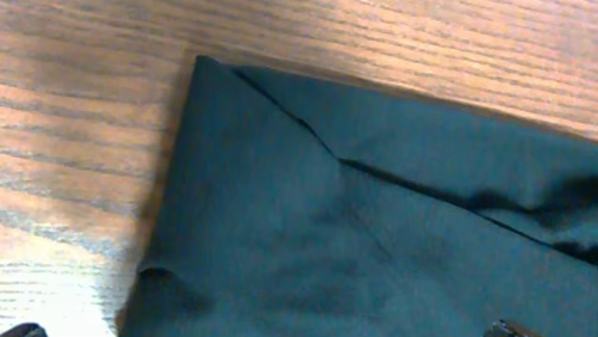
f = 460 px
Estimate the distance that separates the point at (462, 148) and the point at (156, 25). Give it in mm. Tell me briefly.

My estimate is 171 mm.

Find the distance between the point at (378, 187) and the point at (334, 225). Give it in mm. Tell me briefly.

Somewhere around 30 mm.

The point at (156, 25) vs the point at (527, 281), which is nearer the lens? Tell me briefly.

I'd say the point at (156, 25).

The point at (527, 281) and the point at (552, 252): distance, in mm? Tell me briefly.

Best guess: 23 mm.

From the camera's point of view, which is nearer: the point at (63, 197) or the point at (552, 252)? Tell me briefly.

Going with the point at (63, 197).

